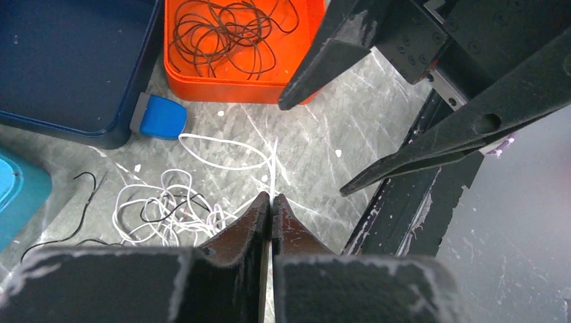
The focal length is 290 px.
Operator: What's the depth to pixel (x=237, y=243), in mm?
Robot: The depth of pixel (x=237, y=243) is 81 millimetres.
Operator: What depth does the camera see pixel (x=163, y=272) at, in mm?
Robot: From the look of it, pixel (x=163, y=272) is 33 millimetres from the camera.
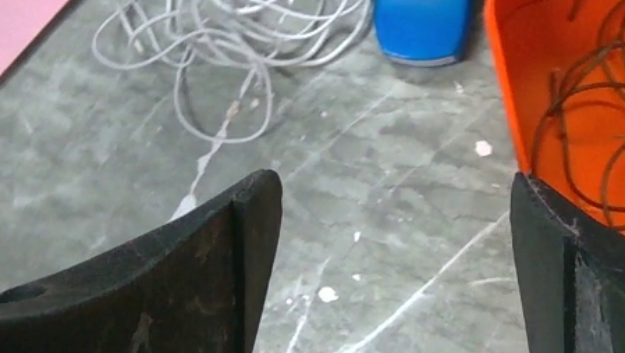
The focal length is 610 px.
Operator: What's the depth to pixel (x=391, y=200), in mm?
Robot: The depth of pixel (x=391, y=200) is 270 millimetres.
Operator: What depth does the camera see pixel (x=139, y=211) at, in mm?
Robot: From the look of it, pixel (x=139, y=211) is 316 millimetres from the camera.
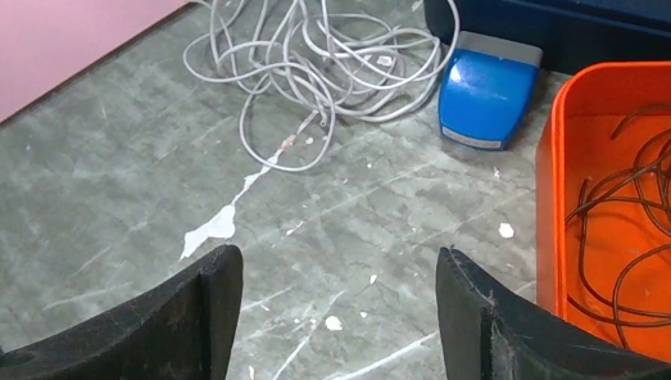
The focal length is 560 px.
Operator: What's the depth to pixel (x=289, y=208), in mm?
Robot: The depth of pixel (x=289, y=208) is 292 millimetres.
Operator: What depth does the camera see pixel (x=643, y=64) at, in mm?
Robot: From the look of it, pixel (x=643, y=64) is 215 millimetres from the camera.
